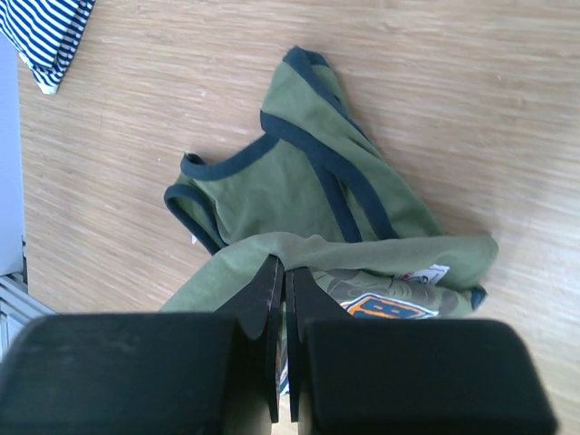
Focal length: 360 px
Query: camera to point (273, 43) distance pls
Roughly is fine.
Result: approximately 31 cm
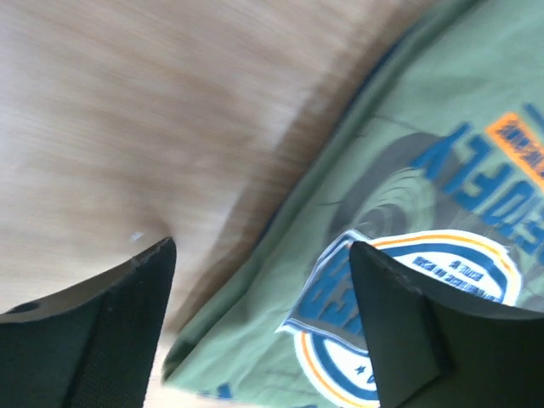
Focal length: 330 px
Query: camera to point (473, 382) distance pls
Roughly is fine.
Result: approximately 7 cm
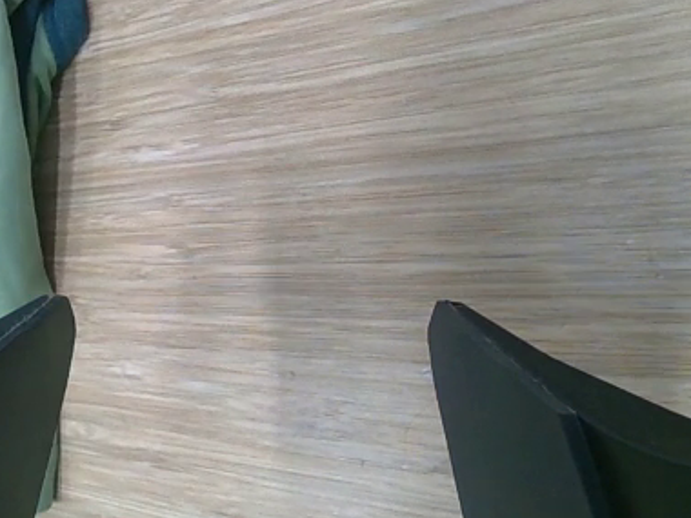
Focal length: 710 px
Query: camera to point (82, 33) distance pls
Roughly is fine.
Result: approximately 24 cm
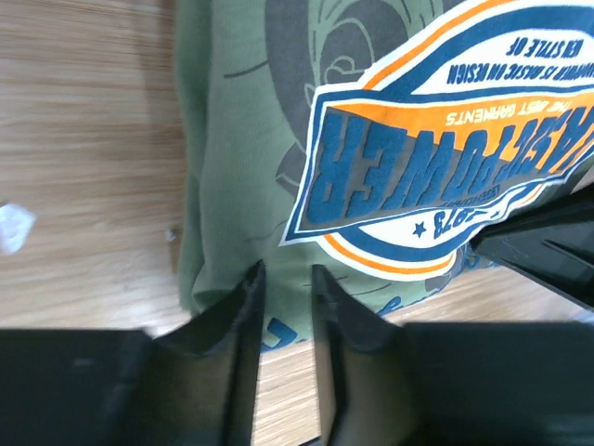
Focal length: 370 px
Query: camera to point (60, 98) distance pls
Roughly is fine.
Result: approximately 10 cm
